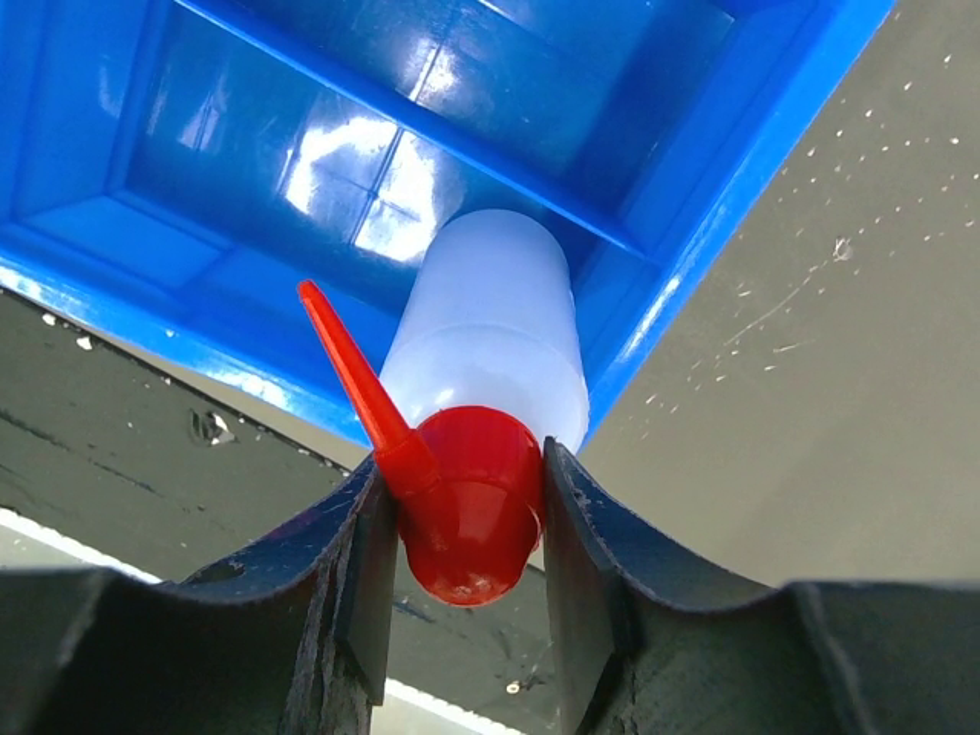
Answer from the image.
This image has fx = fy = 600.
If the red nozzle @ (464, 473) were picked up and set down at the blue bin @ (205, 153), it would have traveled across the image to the left.
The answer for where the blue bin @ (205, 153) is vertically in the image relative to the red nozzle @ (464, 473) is up.
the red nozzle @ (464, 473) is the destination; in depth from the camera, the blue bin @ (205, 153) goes closer
